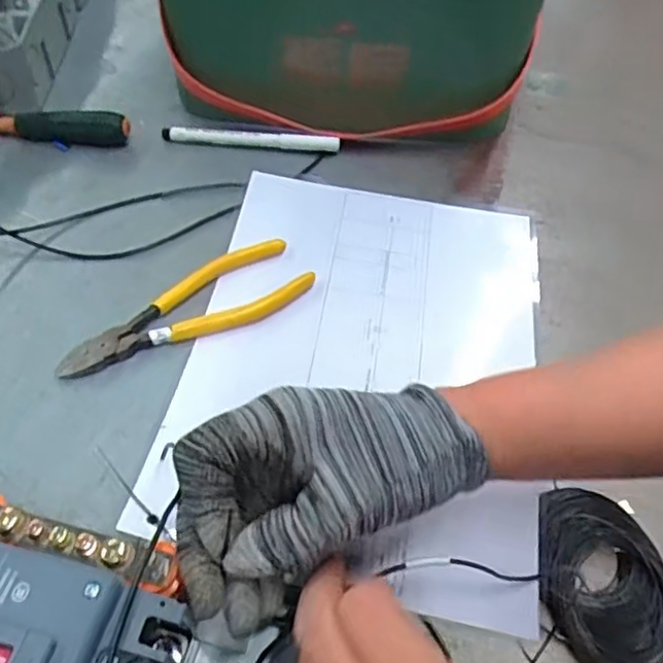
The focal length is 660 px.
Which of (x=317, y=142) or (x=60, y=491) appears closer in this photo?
(x=60, y=491)

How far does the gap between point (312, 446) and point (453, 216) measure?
0.895 feet

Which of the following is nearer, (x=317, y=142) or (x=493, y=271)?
(x=493, y=271)

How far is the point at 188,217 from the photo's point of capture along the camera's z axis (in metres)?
0.474

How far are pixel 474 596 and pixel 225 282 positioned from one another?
0.786 feet

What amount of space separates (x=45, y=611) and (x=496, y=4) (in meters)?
0.462

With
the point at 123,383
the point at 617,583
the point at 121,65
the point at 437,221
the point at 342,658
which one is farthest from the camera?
the point at 617,583

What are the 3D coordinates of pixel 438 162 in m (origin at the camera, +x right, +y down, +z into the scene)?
(0.086, -0.137, 0.532)

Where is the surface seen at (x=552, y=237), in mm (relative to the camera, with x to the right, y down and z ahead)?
(471, -201, 1398)

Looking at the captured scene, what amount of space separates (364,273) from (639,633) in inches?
29.08

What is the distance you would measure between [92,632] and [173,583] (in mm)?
49

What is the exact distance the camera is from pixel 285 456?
0.270 metres

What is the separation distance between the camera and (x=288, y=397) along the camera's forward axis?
275mm

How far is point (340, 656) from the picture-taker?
0.227m

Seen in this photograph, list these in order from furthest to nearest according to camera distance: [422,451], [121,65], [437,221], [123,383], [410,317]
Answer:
1. [121,65]
2. [437,221]
3. [410,317]
4. [123,383]
5. [422,451]

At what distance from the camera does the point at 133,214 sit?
0.464 m

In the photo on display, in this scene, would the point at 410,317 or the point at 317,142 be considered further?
the point at 317,142

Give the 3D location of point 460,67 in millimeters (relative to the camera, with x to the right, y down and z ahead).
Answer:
(102, -208, 516)

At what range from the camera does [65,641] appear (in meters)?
0.221

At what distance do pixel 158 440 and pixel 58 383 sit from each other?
2.89 inches

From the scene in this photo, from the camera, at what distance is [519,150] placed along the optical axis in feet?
4.761

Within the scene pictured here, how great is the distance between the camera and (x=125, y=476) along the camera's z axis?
1.126ft

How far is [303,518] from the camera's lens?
0.256m
